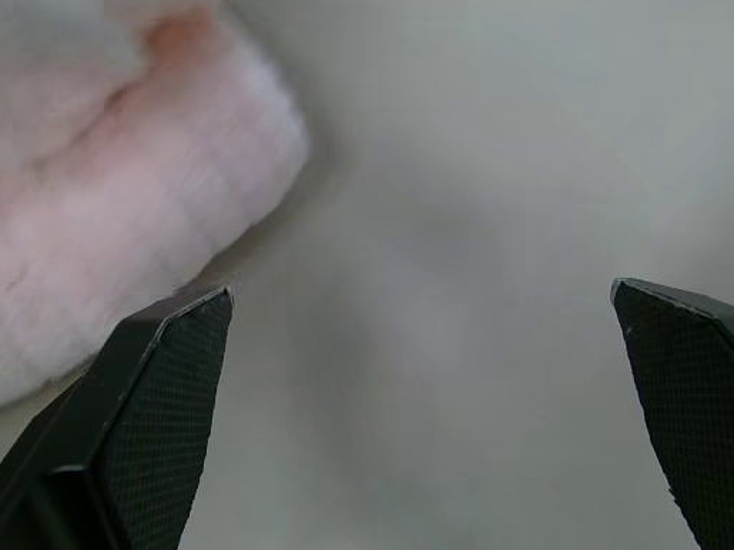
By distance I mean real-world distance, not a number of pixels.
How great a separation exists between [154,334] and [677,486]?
76 millimetres

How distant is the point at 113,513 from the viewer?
0.193ft

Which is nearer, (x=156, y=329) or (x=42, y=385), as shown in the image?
(x=156, y=329)

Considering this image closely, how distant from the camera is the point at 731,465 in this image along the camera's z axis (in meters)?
0.068

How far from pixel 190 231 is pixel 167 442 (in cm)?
7.3

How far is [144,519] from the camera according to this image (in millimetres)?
65

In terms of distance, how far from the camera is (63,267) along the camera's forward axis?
4.92 inches

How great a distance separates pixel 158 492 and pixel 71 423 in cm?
1.6

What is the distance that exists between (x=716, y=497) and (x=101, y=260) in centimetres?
12.2

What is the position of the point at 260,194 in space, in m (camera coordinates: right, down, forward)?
(-0.027, -0.021, 0.145)

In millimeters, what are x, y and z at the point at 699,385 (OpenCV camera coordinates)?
(45, 15, 75)

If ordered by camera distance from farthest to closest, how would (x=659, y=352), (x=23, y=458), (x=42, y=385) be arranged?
(x=42, y=385), (x=659, y=352), (x=23, y=458)

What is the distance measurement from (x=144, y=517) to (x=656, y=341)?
3.00 inches

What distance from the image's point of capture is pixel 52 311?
0.407 feet

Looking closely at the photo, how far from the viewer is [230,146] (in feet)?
0.463

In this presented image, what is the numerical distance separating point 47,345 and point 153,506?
0.073 m

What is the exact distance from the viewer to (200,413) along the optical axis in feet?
0.277

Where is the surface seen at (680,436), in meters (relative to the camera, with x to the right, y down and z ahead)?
(0.045, 0.023, 0.080)

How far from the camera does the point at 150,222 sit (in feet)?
0.427

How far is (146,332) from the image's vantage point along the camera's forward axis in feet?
0.235

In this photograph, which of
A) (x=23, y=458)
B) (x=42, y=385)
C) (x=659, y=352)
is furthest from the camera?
(x=42, y=385)

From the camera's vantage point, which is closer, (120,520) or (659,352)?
(120,520)

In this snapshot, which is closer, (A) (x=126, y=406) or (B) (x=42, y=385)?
(A) (x=126, y=406)
